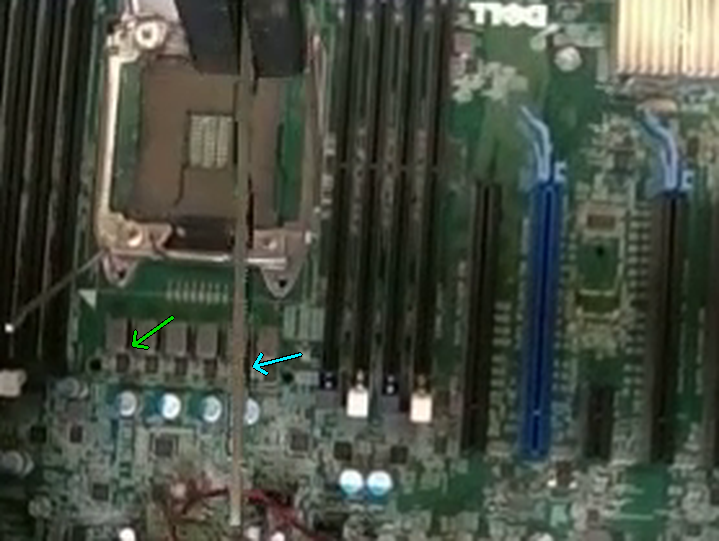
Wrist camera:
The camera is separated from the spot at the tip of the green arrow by 34.4 cm.
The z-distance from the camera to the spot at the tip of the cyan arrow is 34.3 cm.
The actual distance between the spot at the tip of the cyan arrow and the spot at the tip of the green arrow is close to 4.2 cm.
